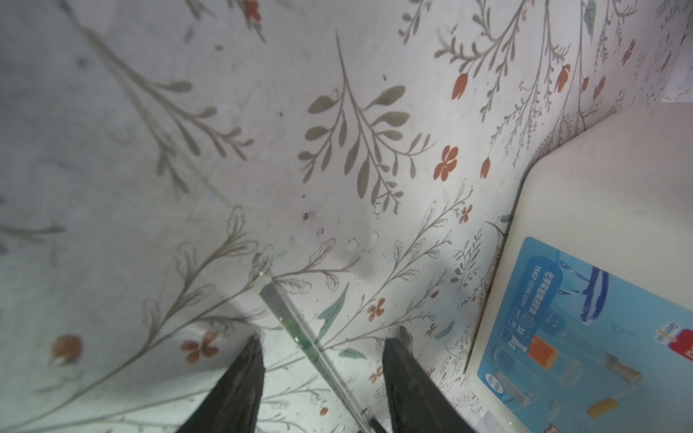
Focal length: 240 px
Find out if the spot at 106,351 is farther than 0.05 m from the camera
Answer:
yes
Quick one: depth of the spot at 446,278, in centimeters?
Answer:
approx. 16.6 cm
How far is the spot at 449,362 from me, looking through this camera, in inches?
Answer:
approx. 9.8 in
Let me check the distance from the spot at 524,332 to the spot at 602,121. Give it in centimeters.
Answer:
approx. 17.4 cm
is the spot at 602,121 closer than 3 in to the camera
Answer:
no
